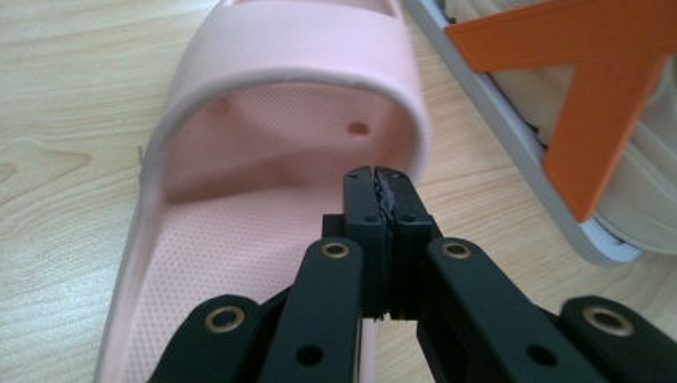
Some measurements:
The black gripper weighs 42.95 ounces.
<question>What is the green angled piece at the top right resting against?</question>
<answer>That piece is orange, not green.</answer>
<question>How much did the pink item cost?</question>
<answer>The photo can't tell us its price.</answer>
<question>dist the pink footbed at [262, 136] to the point at [209, 235]?</question>
<answer>5.5 cm.</answer>
<question>Distance of the point at [596, 32] from the lens?</question>
<answer>15.3 cm.</answer>
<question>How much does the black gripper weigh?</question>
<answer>42.95 ounces</answer>
<question>Is the camera closer to the point at [486, 356] than to the point at [209, 235]?</question>
<answer>Yes.</answer>
<question>The pink footbed at [262, 136]: how much farther than the point at [136, 340]?</question>
<answer>6.2 cm.</answer>
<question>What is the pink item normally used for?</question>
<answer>It is worn on the foot.</answer>
